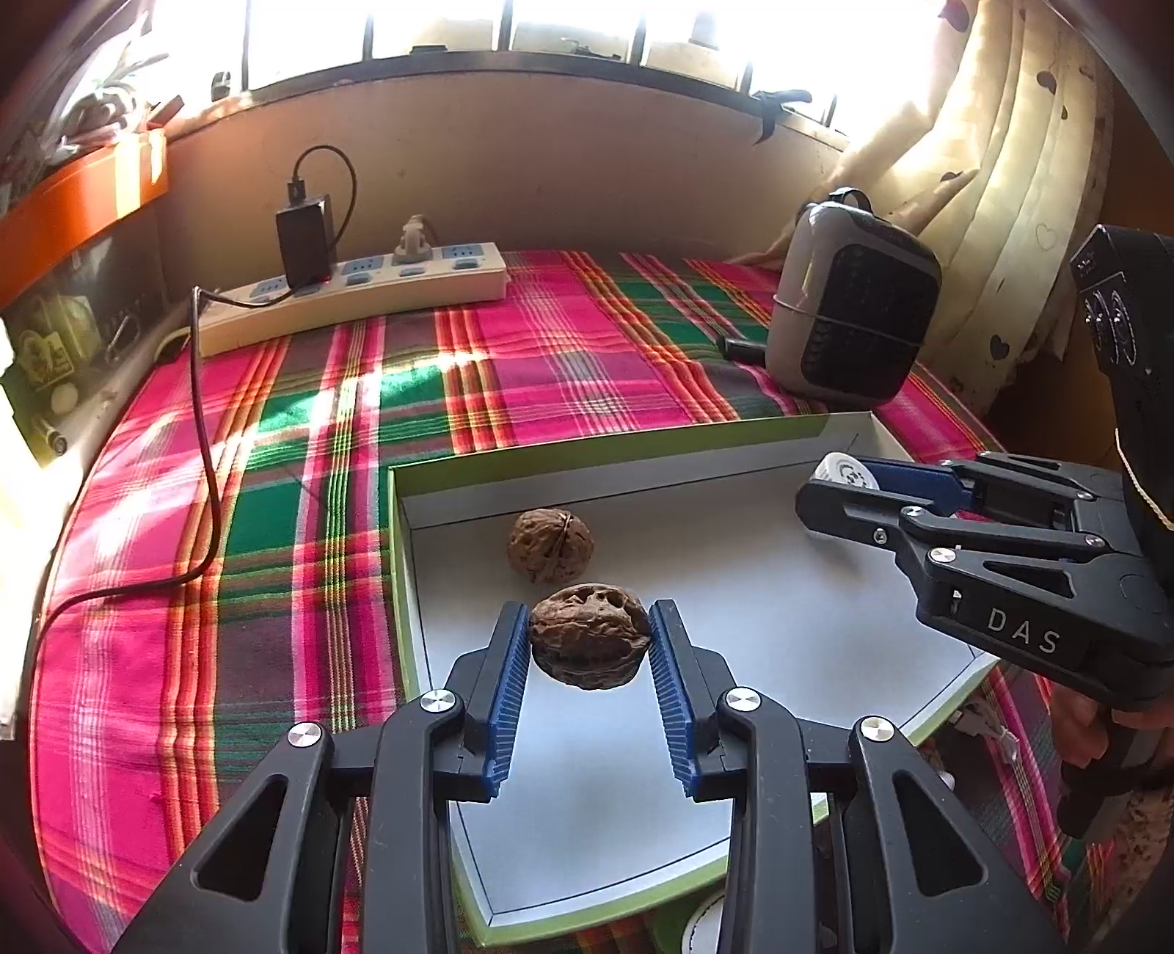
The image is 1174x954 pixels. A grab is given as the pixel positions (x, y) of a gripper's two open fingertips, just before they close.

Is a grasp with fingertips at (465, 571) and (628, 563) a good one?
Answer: Yes

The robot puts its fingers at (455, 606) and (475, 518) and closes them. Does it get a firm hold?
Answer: No

